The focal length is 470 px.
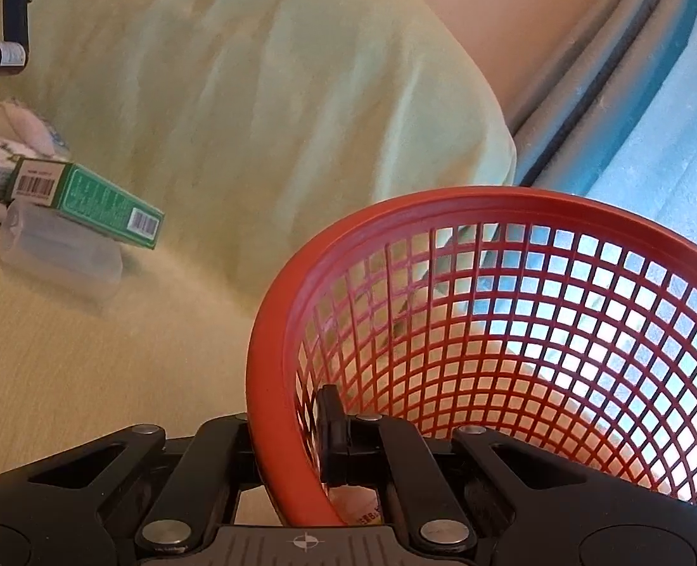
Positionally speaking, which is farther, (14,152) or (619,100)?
(619,100)

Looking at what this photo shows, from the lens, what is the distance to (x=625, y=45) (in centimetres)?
78.3

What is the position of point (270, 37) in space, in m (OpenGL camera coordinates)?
(-0.080, 0.265, -0.470)

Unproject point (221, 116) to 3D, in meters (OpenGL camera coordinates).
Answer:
(-0.133, 0.178, -0.482)

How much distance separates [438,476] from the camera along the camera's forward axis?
0.072 m

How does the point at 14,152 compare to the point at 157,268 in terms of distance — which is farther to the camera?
the point at 157,268

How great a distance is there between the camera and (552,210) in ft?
0.599

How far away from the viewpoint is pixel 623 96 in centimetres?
74.2

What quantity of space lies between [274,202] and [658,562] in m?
0.520

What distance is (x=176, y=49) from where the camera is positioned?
1.456 ft

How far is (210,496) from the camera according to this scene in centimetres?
6.4

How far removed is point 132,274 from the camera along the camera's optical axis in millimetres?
399

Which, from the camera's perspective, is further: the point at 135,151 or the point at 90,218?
the point at 135,151

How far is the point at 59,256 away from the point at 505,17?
0.956 metres

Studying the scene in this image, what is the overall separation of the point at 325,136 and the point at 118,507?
0.502m

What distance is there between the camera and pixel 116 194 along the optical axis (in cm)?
33.0

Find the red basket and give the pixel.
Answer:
(592, 350)

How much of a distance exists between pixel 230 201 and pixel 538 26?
2.657 feet
